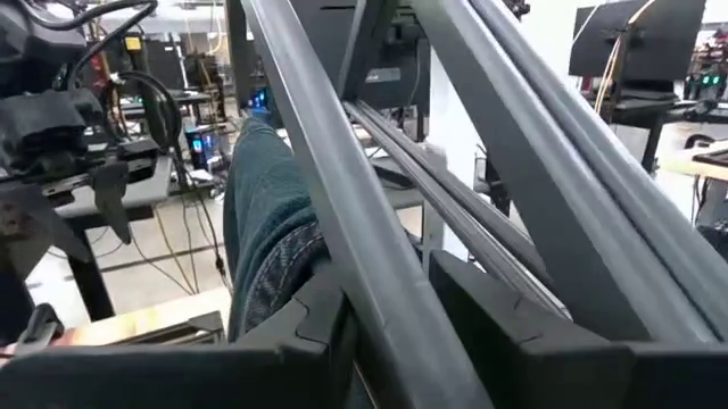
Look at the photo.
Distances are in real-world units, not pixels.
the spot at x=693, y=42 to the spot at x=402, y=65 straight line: 68.4 in
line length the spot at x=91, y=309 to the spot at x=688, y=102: 113.4 in
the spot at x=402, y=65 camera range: 41.2 in
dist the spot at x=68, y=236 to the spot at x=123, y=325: 19.6 in
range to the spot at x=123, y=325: 28.7 in
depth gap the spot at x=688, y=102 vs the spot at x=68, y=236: 60.9 in
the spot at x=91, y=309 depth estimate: 52.4 in
